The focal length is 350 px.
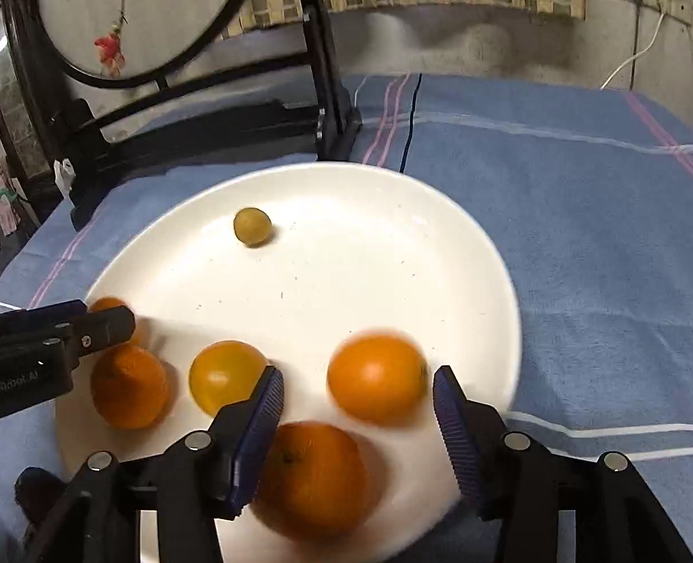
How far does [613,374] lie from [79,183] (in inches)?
21.70

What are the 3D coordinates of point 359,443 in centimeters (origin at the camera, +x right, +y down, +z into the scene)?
(0.5, 6.8, 13.7)

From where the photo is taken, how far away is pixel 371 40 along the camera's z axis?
779mm

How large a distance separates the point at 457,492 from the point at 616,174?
299 mm

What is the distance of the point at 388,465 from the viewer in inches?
4.96

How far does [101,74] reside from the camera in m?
0.260

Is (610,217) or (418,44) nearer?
(610,217)

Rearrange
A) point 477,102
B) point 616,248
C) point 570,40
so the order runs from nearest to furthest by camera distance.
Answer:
1. point 616,248
2. point 477,102
3. point 570,40

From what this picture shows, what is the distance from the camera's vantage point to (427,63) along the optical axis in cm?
79.8

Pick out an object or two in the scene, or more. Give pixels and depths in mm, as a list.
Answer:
- larger orange (312, 478): 95 mm
- dark wooden stand (187, 125): 314 mm
- yellower fruit (227, 376): 131 mm

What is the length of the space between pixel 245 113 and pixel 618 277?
0.333 m

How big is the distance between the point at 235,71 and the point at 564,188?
298mm

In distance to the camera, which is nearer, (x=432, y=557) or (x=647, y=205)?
(x=432, y=557)

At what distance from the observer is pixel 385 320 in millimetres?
178

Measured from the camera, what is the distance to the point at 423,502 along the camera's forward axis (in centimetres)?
9.7

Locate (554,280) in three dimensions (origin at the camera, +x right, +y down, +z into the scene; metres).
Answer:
(0.122, -0.001, 0.180)

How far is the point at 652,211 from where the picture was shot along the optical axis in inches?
7.76

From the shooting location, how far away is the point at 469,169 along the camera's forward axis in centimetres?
26.8
